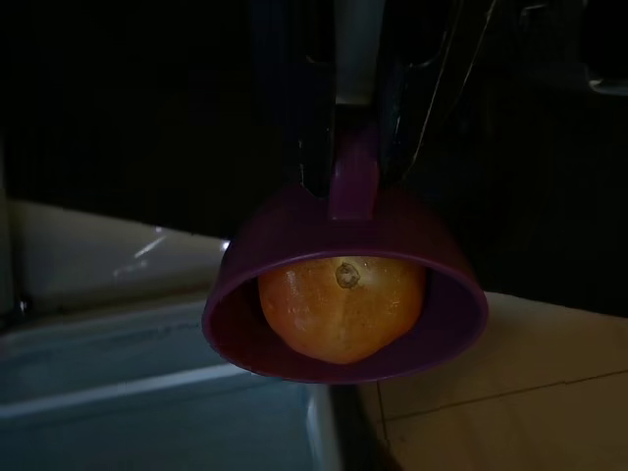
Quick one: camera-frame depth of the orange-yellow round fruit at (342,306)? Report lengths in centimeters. 11.7
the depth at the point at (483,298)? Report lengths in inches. 4.4
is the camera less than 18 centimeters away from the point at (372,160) yes
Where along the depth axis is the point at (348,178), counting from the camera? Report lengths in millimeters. 83
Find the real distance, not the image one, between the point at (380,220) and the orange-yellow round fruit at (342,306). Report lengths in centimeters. 3.8
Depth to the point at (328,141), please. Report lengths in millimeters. 76
